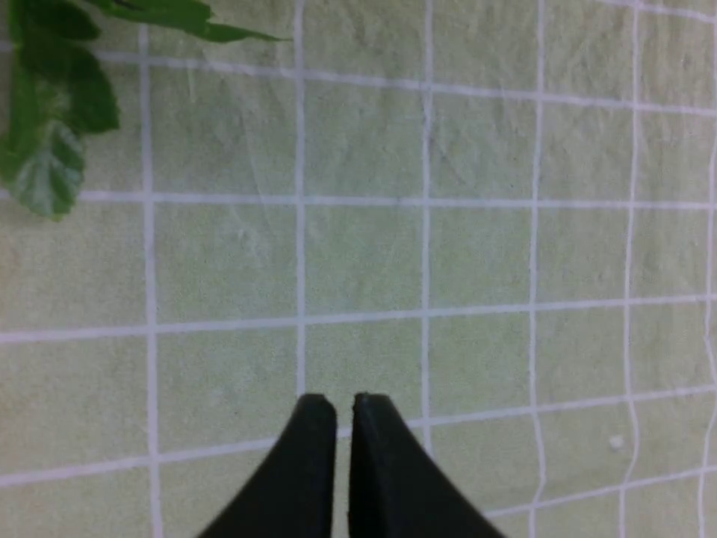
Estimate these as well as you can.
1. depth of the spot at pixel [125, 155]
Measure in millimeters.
197 millimeters.
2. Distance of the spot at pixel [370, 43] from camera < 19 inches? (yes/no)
Yes.
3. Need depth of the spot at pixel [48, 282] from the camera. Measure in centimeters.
18.9 centimeters.
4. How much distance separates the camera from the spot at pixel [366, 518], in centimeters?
9.4 centimeters.
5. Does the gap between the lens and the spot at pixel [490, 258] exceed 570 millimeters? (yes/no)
No.
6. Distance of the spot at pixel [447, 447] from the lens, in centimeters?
24.8 centimeters.
